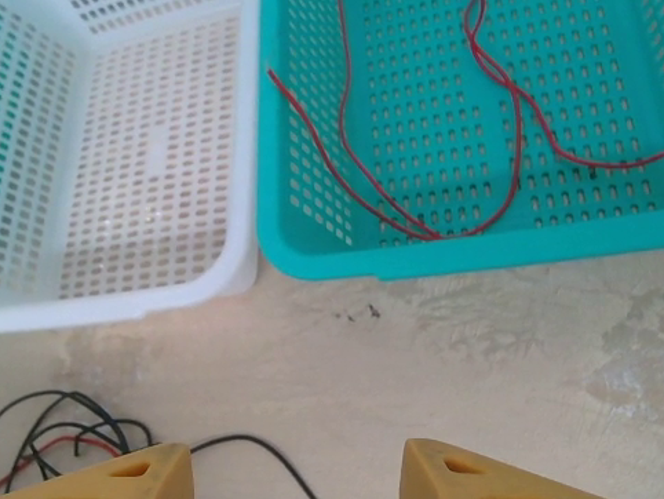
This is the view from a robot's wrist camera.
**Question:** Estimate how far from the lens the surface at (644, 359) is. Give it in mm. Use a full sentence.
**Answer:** The depth of the surface at (644, 359) is 313 millimetres.

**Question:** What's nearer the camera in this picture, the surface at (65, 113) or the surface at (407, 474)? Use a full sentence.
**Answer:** In the depth comparison of the surface at (65, 113) and the surface at (407, 474), the closer one is the surface at (407, 474).

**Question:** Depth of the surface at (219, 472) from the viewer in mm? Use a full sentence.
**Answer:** The estimated depth of the surface at (219, 472) from the camera is 353 millimetres.

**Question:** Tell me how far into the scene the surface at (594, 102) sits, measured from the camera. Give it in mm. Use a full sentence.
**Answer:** The camera sees the surface at (594, 102) at a depth of 370 millimetres.

